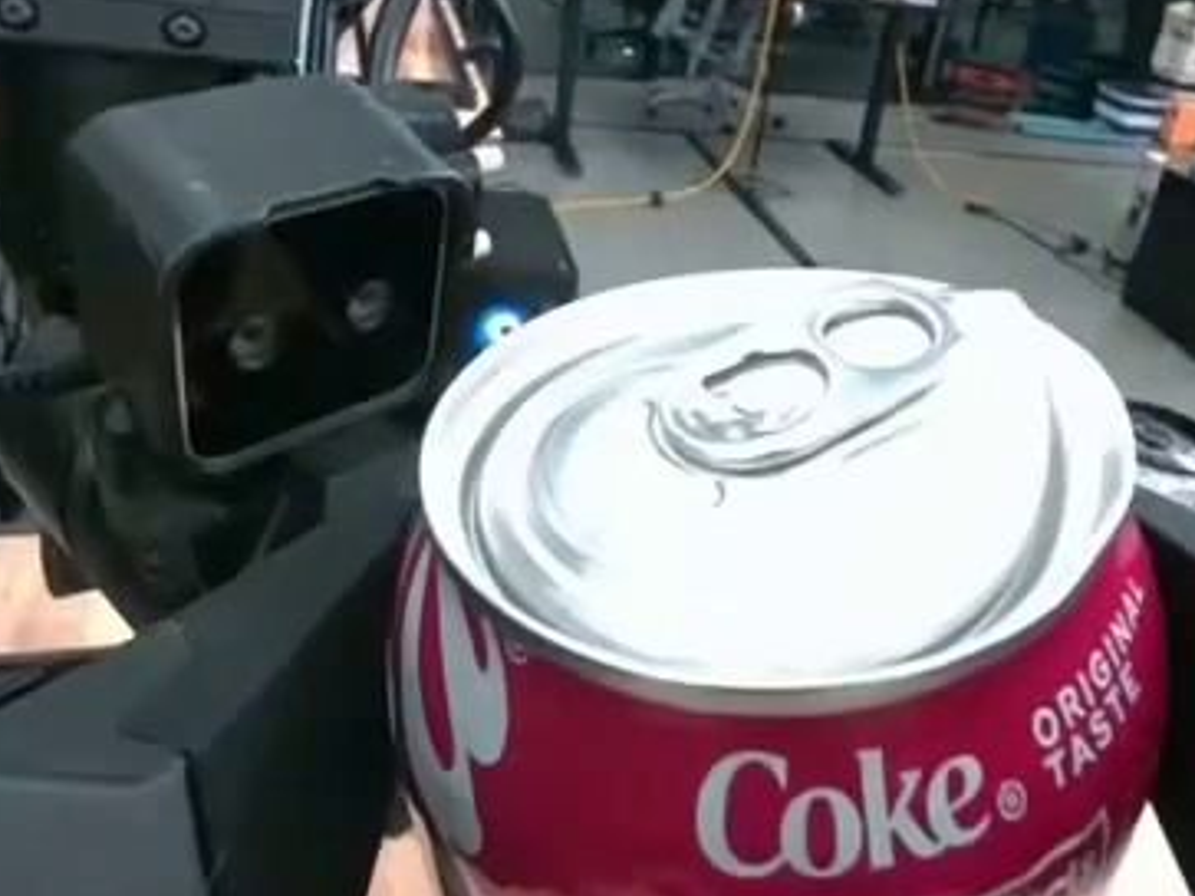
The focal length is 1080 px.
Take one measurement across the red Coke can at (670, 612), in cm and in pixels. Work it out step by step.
Actual size ≈ 5.9 cm
Endpoints: (396, 612), (1157, 612)
Size in pixels = 1157 - 396 = 761 px
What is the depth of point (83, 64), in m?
0.188
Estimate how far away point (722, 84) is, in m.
4.628
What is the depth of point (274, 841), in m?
0.070
